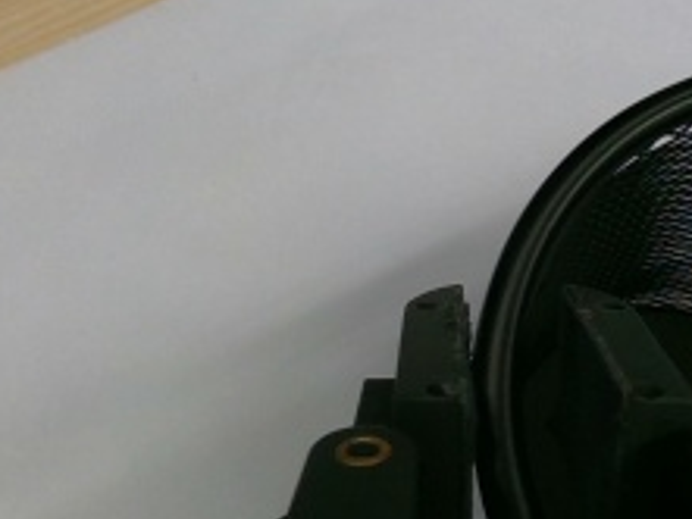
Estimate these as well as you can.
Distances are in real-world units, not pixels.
What's the as-the-crow-flies distance from point (533, 179) to point (508, 220)?
Answer:
1.5cm
What's the distance from my viewpoint to point (352, 282)?
Options: 9.3cm | 19.2cm | 4.5cm | 2.2cm
Answer:
19.2cm
Along the viewing direction, how far away is point (508, 220)?
Options: 34.6cm | 19.0cm | 10.4cm | 5.7cm
Answer:
19.0cm
I'd like the distance from the camera to point (533, 179).
Options: 13.1cm | 8.9cm | 19.3cm | 28.3cm
Answer:
19.3cm
For the log: distance between point (352, 282) and point (443, 201)?
Options: 3.5cm | 2.2cm
Answer:
3.5cm
How far apart, point to point, are point (117, 329) and point (374, 170)?
Options: 4.5cm | 2.4cm | 8.6cm
Answer:
8.6cm
Determine whether point (117, 329) is located at a distance greater than 8cm from the camera.
Options: No | Yes
Answer:
Yes
Report the depth value at point (468, 17).
Options: 21.9cm | 13.0cm | 37.0cm | 62.5cm
Answer:
21.9cm
